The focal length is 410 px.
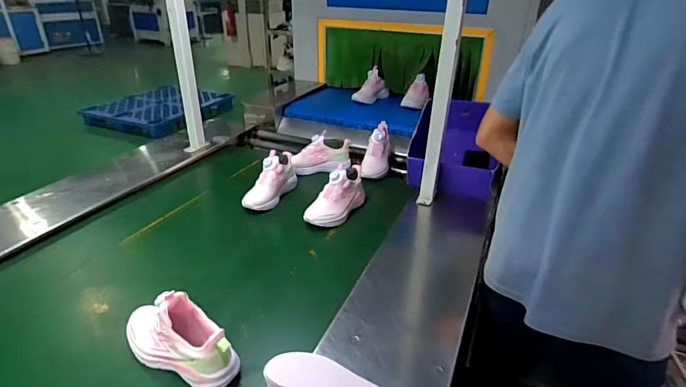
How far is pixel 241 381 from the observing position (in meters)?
0.702

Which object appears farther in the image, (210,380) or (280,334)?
(280,334)

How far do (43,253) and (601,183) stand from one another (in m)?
1.179

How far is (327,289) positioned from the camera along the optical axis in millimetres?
907

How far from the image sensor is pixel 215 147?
1550 millimetres

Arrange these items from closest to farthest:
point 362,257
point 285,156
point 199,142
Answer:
point 362,257 < point 285,156 < point 199,142

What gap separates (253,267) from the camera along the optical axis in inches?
38.14

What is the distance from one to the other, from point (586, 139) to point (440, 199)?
0.686m

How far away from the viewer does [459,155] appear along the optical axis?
52.41 inches

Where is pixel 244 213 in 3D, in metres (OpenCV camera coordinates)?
(-0.285, 0.059, 1.178)

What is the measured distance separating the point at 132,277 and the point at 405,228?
2.272ft

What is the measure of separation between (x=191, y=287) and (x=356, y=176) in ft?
1.786

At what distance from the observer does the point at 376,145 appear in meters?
1.382

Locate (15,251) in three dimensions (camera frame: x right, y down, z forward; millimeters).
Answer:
(-813, 143, 1002)

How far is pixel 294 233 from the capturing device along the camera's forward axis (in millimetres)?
1102

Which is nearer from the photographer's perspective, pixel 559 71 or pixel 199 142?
pixel 559 71

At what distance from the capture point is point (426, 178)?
1.158 metres

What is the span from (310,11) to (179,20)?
0.728 meters

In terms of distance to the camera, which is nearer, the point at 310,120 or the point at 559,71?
the point at 559,71

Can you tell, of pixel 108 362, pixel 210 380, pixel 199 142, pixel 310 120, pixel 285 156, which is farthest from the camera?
pixel 310 120

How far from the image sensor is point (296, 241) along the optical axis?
3.498ft

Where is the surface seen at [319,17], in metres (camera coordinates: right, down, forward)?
(-0.107, -0.791, 1.849)

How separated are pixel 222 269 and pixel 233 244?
0.328 feet
